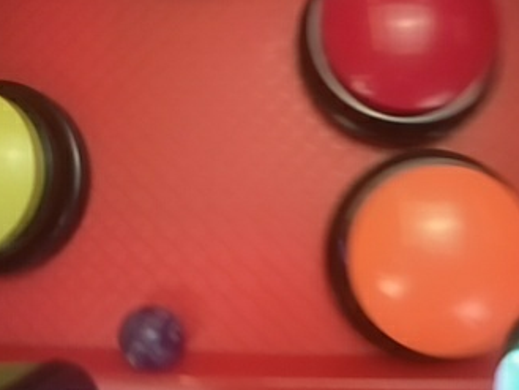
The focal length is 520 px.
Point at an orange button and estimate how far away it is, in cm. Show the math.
Pixel: (442, 239)
Endpoints: (387, 335), (496, 179)
Size in the image = sqrt((496 - 387)^2 + (335 - 179)^2) = 190 px
Physical size ≈ 7.5 cm
Distance from the camera = focal length * physical size / size in the image = 520 * 7.5 / 190 = 20.5 cm
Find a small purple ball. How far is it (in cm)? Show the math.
Pixel: (150, 337)
Endpoints: (119, 338), (183, 338)
Size in the image = 183 - 119 = 64 px
Physical size ≈ 2.7 cm
Distance from the camera = focal length * physical size / size in the image = 520 * 2.7 / 64 = 21.9 cm
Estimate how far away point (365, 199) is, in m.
0.211
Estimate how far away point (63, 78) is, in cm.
23.8
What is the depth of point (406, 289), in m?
0.198
